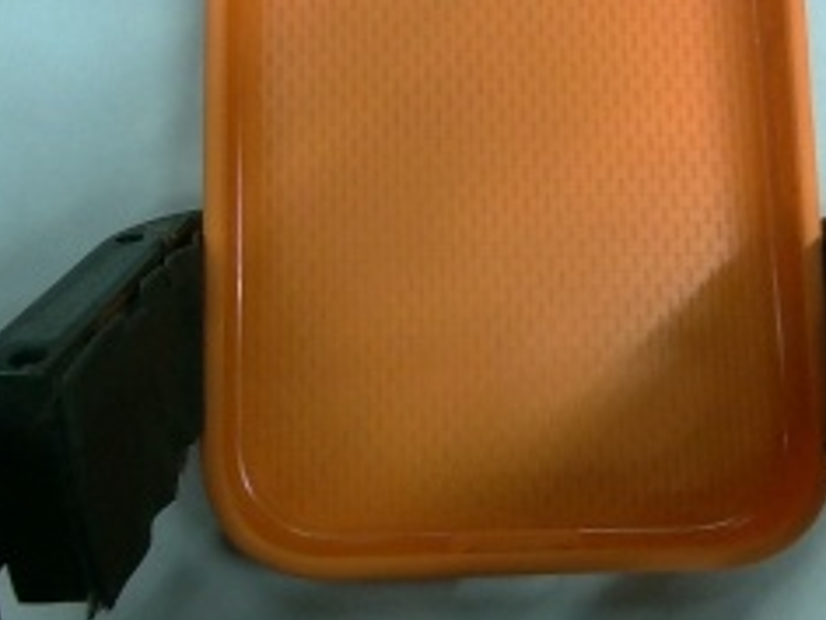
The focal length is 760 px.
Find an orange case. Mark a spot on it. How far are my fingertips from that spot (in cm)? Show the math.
Where the fingertips would meet: pixel (507, 279), depth ≈ 11.2 cm
Orange case: pixel (516, 387), depth ≈ 8.6 cm
Ahead = object depth − fingertip depth = 8.6 − 11.2 = -2.6 cm
Right of the fingertips ≈ -0.1 cm
Down from the fingertips ≈ 1.1 cm
Total distance = √(ahead² + right² + down²) = √((-2.6)² + (-0.1)² + 1.1²) = 2.8 cm
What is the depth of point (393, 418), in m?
0.086
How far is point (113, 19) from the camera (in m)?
0.104
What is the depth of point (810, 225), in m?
0.085
